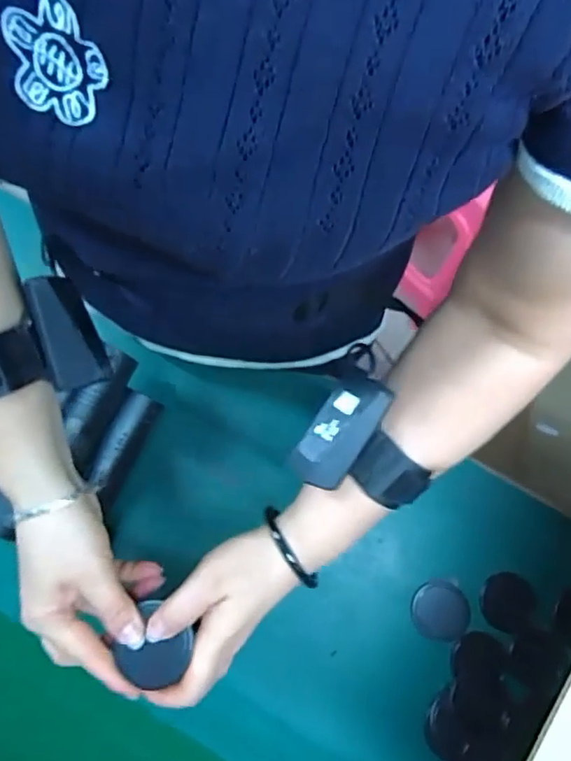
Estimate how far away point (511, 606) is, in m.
0.514
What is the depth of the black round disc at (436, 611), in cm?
51.8
